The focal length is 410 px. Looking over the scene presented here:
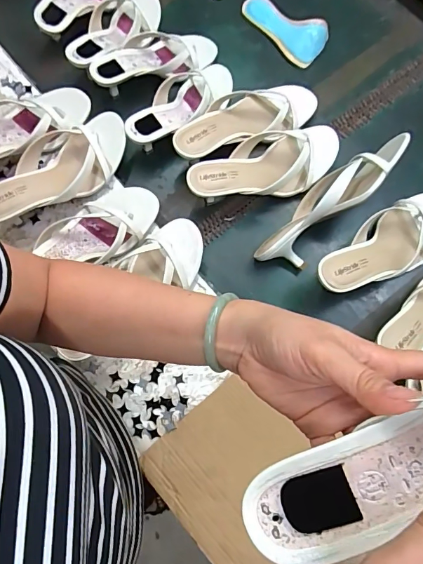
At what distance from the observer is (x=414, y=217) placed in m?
0.68

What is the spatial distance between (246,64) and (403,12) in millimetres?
319

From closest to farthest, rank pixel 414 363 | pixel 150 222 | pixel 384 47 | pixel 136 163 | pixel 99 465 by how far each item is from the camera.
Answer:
1. pixel 414 363
2. pixel 99 465
3. pixel 150 222
4. pixel 136 163
5. pixel 384 47

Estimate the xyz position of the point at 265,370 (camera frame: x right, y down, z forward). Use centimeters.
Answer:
(3.5, 6.0, 27.4)

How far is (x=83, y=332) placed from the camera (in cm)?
34.2

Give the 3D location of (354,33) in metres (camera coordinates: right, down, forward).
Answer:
(0.251, -0.440, 0.807)

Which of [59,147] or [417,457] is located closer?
[417,457]

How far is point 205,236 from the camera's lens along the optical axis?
653mm

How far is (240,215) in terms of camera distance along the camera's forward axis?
67.1 centimetres

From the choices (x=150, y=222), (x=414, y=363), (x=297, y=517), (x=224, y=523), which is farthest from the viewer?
(x=150, y=222)

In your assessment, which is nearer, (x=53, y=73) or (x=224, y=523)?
(x=224, y=523)

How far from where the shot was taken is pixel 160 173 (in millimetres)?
689

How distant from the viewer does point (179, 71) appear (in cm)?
71.6

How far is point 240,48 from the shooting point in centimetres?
78.5

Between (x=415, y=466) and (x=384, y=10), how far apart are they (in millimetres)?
876

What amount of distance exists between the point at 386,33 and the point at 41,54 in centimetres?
61.9

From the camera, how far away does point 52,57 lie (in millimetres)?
735

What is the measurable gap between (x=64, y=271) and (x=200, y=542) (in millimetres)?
392

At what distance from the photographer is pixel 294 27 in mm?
787

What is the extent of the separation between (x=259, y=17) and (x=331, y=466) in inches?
32.31

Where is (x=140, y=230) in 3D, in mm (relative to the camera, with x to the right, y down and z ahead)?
(-105, -72, 599)

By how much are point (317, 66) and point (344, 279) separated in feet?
1.40

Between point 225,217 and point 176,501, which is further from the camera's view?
point 225,217
